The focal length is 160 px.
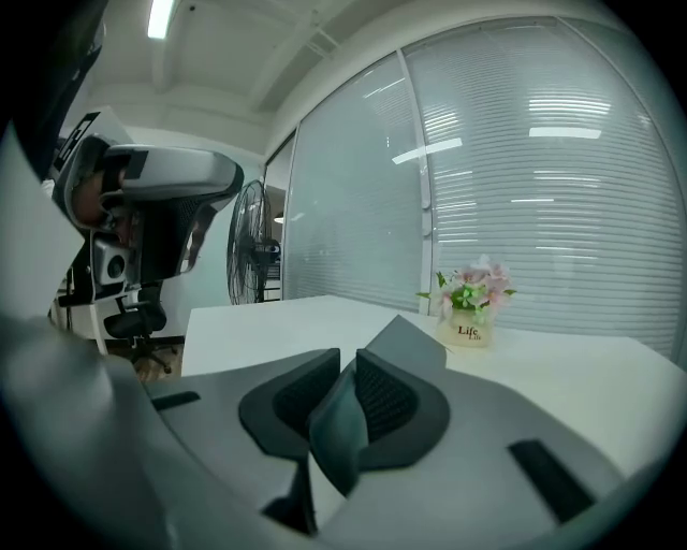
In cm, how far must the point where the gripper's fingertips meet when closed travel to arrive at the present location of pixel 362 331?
30.7

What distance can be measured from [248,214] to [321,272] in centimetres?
53.9

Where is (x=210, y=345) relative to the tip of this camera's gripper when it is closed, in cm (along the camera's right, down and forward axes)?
(-25.7, 9.3, 13.3)

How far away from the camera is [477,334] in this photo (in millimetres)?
255

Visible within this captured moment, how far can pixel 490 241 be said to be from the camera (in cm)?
39.7

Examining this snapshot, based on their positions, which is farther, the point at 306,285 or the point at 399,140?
the point at 306,285

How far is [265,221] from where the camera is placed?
0.843 meters

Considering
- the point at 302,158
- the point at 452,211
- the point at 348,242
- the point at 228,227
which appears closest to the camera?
the point at 452,211

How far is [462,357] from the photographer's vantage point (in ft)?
0.763

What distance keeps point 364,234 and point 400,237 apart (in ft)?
0.599

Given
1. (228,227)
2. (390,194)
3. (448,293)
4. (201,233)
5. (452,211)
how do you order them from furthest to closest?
1. (228,227)
2. (390,194)
3. (452,211)
4. (448,293)
5. (201,233)

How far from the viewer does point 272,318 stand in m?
0.445

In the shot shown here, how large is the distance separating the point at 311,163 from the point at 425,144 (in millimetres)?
817

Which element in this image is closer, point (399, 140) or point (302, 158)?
point (399, 140)

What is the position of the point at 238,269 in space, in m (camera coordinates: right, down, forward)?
(-0.639, -0.004, 0.842)

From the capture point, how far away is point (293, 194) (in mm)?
1190

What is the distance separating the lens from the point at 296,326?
0.405 meters

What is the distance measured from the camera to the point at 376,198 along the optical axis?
68.3 centimetres

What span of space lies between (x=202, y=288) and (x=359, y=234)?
69.10 inches

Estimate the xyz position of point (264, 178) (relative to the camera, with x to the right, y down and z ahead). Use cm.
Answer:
(-108.3, -118.2, 180.4)

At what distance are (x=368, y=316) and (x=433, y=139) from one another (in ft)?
2.380

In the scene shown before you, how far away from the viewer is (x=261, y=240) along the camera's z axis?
82.2 cm

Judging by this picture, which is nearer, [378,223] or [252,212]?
[378,223]

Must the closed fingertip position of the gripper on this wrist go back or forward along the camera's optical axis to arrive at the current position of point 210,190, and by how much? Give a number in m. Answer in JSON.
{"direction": "back", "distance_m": 0.024}

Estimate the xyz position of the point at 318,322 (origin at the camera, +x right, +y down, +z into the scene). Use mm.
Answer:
(-83, 150, 439)

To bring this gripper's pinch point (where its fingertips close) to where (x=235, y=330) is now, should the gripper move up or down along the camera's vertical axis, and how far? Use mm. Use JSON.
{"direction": "down", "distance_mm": 92}

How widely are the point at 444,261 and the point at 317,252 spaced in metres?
0.702
